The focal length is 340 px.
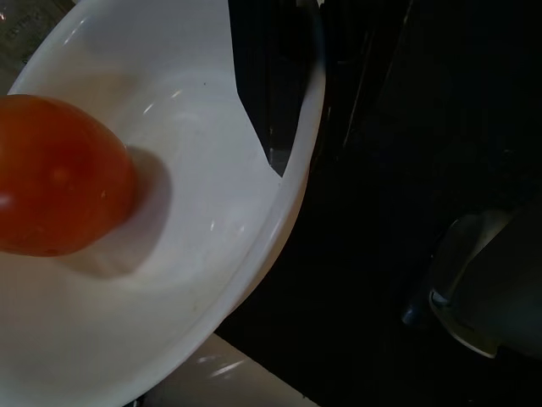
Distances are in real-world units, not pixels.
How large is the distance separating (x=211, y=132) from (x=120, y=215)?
4.9cm

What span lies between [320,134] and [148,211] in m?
0.10

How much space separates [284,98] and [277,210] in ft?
0.07

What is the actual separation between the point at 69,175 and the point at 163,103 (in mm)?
62

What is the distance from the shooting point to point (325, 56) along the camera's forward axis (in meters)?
0.07

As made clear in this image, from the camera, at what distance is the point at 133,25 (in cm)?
14.9

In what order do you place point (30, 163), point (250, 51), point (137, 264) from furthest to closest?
point (137, 264) > point (30, 163) > point (250, 51)

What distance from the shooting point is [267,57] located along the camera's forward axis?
0.212ft

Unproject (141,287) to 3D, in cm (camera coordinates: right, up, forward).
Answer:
(-5.1, -3.5, 13.6)

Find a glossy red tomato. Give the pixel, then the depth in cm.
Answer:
[59, 186], 10.7 cm

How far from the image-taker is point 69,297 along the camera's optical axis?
0.444 ft

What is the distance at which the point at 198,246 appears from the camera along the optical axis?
13.4cm

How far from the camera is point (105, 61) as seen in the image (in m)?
0.16

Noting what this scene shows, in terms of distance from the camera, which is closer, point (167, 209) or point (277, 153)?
point (277, 153)

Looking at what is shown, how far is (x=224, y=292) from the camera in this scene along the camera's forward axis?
0.07 metres

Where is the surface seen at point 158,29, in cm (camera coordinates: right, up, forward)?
(-4.9, 7.4, 14.8)

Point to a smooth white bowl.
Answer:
(170, 255)

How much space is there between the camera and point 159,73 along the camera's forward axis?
0.15 m

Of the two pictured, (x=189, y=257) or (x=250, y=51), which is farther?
(x=189, y=257)
